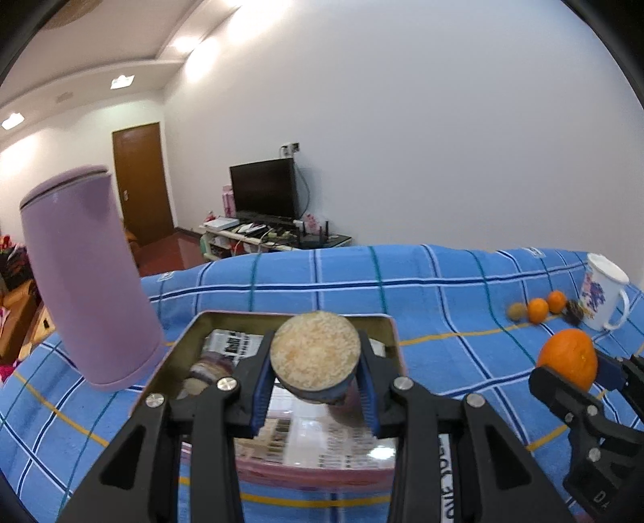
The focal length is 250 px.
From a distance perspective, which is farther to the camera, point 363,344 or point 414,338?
point 414,338

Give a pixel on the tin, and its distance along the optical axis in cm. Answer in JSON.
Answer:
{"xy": [387, 326], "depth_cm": 22.5}

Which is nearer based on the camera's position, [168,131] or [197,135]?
[197,135]

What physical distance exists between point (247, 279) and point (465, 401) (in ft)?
0.925

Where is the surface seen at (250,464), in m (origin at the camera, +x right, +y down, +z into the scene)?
(-0.036, 0.107, 0.106)

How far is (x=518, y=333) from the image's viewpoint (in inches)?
9.03

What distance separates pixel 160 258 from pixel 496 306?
350.9 centimetres

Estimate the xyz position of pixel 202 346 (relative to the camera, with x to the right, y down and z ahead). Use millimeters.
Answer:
(-126, 79, 247)

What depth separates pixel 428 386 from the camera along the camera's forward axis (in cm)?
19.3

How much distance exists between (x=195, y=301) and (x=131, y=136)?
440.7cm

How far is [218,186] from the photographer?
2.494 meters

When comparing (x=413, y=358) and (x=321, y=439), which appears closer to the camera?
(x=321, y=439)

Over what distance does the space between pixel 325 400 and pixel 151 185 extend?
177.97 inches

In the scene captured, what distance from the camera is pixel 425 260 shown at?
1.008ft

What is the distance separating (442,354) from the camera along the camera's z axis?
22.5 centimetres

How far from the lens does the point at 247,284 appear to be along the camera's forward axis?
0.303 m

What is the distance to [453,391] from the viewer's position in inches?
7.11

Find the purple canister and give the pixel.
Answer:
[87,278]

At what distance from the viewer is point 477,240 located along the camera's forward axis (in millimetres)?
1085
